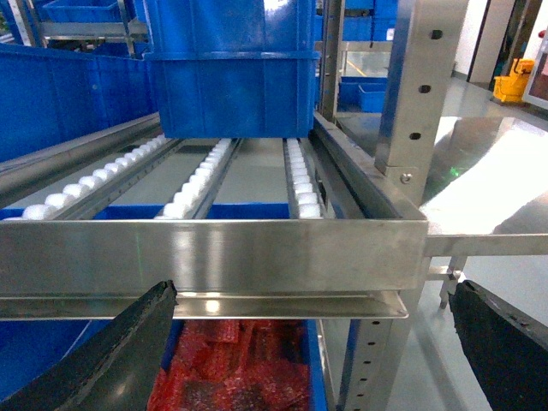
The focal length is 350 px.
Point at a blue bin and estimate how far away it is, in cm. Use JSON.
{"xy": [183, 26], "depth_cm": 65.3}
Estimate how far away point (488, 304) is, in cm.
8.8
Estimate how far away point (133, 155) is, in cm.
60.7
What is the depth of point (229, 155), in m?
0.661
